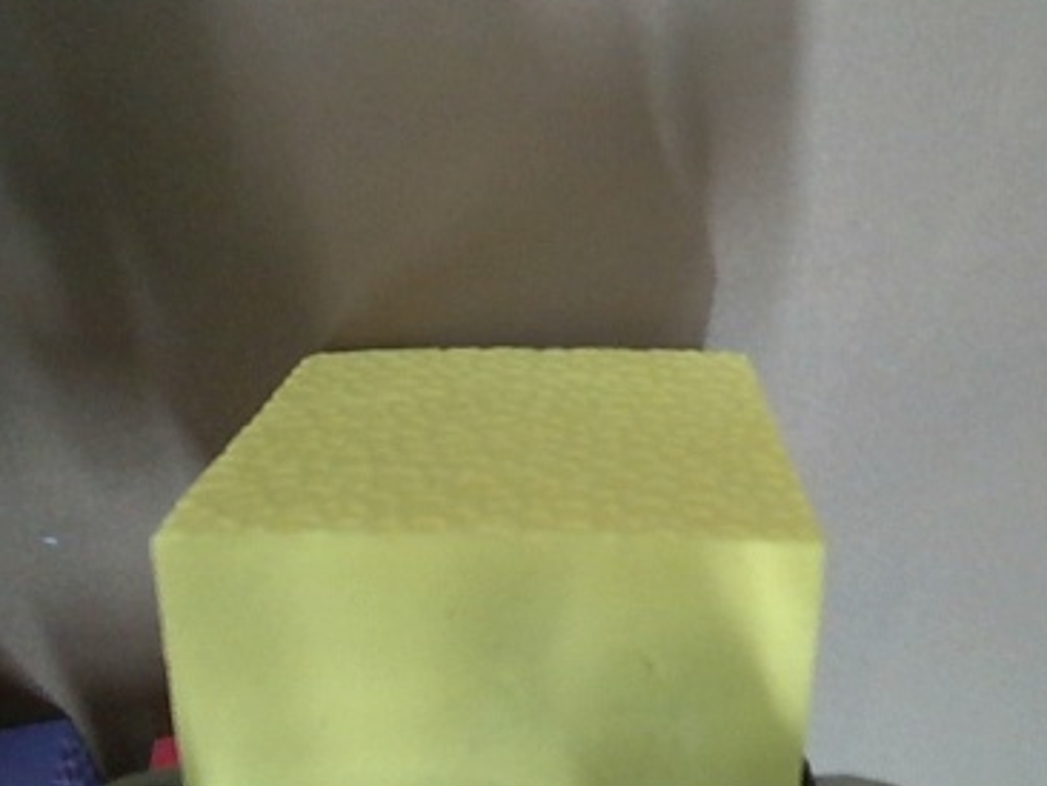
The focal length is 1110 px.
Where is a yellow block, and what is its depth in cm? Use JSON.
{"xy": [490, 595], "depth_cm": 10.1}
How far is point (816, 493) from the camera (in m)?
0.186
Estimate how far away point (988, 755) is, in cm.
23.8
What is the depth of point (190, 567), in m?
0.098
